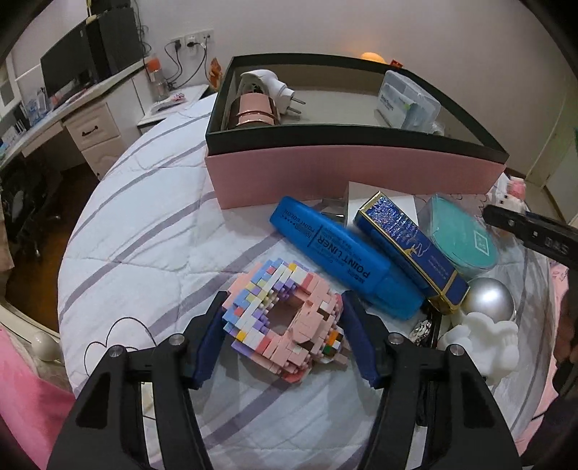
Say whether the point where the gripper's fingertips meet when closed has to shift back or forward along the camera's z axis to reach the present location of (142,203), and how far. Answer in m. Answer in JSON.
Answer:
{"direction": "forward", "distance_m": 0.022}

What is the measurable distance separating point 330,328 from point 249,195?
9.6 cm

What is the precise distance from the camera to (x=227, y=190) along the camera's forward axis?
13.8cm

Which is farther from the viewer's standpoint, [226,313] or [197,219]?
[197,219]

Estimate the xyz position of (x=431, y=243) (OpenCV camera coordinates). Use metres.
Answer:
(0.079, 0.003, 0.101)

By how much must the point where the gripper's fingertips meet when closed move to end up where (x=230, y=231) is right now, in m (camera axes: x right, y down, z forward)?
(-0.034, -0.039, 0.009)

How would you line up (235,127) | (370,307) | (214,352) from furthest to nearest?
(235,127), (370,307), (214,352)

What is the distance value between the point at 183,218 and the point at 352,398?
152 mm

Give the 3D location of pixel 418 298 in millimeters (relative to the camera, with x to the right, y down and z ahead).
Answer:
(72, 32, 100)

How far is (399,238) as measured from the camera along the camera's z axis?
0.103m

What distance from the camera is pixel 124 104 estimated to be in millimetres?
673

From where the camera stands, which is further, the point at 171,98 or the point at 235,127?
the point at 171,98

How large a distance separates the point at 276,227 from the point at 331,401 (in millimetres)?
105

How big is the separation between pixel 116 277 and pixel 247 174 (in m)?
0.112

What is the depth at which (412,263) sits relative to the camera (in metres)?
0.098

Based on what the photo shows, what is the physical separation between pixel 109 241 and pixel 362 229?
0.583 ft

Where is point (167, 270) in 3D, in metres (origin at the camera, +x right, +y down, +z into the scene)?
(-0.072, 0.020, 0.123)

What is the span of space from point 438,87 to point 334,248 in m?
1.671

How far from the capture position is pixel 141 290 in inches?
4.50

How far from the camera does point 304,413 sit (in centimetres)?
8.2

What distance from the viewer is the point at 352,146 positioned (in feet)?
0.395

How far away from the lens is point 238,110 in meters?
0.148

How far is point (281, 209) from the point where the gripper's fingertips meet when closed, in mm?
53

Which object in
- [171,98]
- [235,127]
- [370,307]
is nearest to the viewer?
[370,307]

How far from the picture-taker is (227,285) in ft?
0.393

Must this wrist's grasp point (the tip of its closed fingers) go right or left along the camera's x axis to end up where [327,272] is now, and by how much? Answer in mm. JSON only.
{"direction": "right", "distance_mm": 25}

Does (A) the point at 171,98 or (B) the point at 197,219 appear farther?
(A) the point at 171,98
